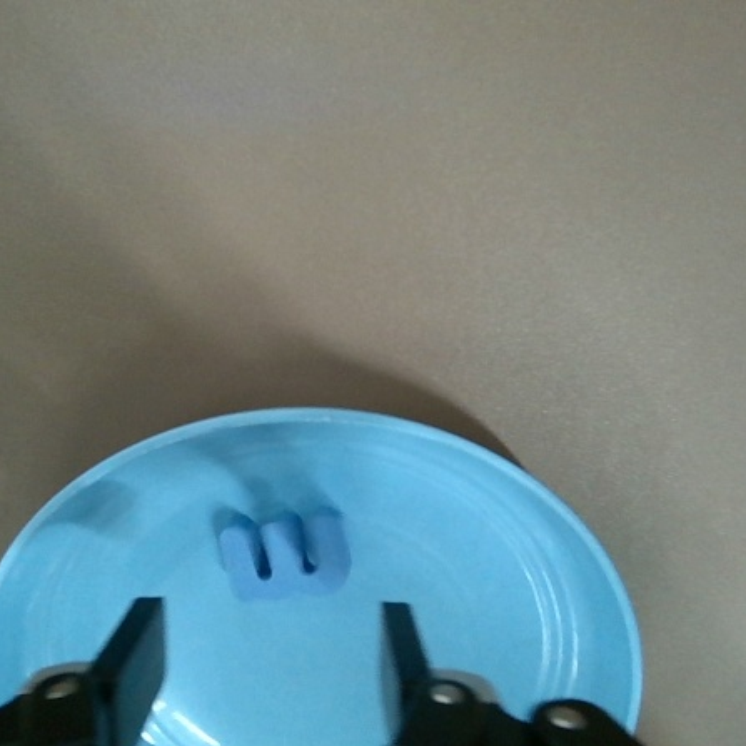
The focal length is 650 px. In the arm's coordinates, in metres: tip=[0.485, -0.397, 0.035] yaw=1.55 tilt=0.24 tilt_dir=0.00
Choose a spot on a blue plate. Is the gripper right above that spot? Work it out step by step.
Blue plate: pixel (267, 710)
Spot straight below the gripper: (277, 579)
Error right in the picture ≈ -0.006 m
Error up in the picture ≈ -0.057 m
Picture right, in the arm's axes = (cos(yaw), sin(yaw)) = (cos(1.55), sin(1.55)) = (0.021, 1.000)
Picture up, in the arm's axes = (-sin(yaw), cos(yaw)) = (-1.000, 0.021)
Move = error right × picture right + error up × picture up = -0.006 × (0.021, 1.000) + (-0.057) × (-1.000, 0.021) = (0.057, -0.007) m
Target = tip + move = (0.485, -0.397) + (0.057, -0.007) = (0.542, -0.404) m
Length of the move = √(0.057² + (-0.007)²) = 0.057 m
Lined up (within 0.02 m)? 0.057 ≥ 0.02, so no
